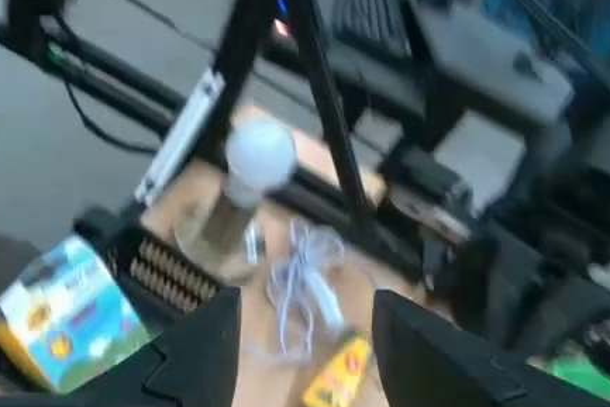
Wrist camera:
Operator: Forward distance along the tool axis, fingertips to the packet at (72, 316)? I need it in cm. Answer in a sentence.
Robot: Measured along the approach axis, the fingertips are short of the packet at (72, 316) by 14.8 cm.
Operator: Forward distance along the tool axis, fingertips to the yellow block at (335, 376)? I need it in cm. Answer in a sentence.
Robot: Measured along the approach axis, the fingertips are short of the yellow block at (335, 376) by 22.7 cm.
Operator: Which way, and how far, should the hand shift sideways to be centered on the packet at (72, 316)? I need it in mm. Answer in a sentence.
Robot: The left/right displacement of the packet at (72, 316) relative to the tool tip is 134 mm to the left.
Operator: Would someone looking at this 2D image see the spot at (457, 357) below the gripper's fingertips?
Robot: Yes.
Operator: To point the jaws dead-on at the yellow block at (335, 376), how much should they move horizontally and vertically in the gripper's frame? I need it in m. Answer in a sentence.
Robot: Aligning the claw with the yellow block at (335, 376) in gripper coordinates takes 0.043 m to the right and 0.203 m down.
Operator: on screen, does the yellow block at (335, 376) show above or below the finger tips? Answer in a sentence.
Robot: The yellow block at (335, 376) appears below the finger tips in the picture.
